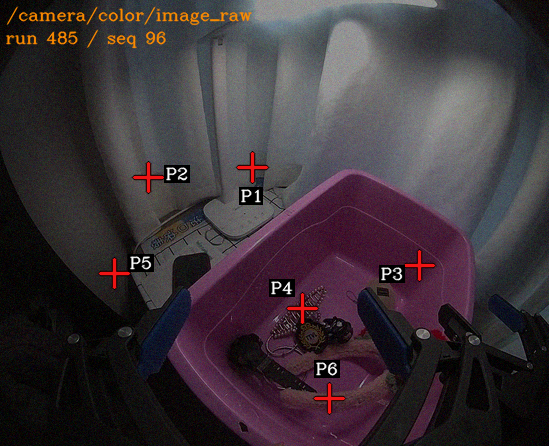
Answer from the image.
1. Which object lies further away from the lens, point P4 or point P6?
The more distant is point P4.
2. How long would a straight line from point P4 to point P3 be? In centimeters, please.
Around 22.1 cm, point to point.
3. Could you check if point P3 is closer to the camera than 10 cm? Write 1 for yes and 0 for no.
0
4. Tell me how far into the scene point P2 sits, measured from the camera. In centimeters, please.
Depth: 41.9 cm.
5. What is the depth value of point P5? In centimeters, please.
45.3 cm, roughly.
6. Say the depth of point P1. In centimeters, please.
Approximately 55.3 cm.
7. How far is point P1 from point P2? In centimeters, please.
Looks like 27.4 cm.
